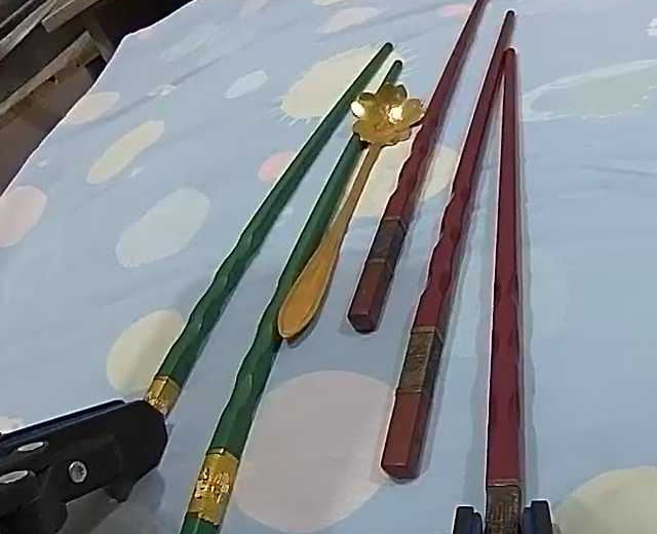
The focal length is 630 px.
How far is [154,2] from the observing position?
73.0 centimetres

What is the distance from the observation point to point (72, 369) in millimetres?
231

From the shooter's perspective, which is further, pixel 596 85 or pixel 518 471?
pixel 596 85

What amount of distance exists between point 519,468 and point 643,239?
0.249 ft

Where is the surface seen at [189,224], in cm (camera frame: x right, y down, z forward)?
(-5.9, -1.9, 26.3)

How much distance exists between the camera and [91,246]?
0.293 m

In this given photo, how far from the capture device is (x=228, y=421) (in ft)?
0.556

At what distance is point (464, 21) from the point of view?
0.304 metres

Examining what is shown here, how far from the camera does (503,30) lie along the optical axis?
0.906 ft

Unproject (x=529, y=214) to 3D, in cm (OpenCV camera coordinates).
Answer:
(5.9, -1.7, 18.3)

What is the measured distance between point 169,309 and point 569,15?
217 millimetres

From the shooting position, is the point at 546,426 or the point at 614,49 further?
the point at 614,49

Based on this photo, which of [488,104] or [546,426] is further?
[488,104]

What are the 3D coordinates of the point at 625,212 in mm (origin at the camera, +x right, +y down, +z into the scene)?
(83, -18, 168)

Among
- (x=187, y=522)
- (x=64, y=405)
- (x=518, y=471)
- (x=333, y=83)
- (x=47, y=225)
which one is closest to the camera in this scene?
(x=518, y=471)

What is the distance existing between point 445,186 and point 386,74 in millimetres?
104

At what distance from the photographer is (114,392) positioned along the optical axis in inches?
8.23

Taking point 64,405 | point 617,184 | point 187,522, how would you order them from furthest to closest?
point 64,405, point 617,184, point 187,522

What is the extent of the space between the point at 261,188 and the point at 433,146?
0.236 feet

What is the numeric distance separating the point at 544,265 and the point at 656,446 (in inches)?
2.49

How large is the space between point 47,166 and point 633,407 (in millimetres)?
385

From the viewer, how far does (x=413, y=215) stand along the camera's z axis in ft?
0.670

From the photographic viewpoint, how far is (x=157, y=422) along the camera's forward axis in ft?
0.579
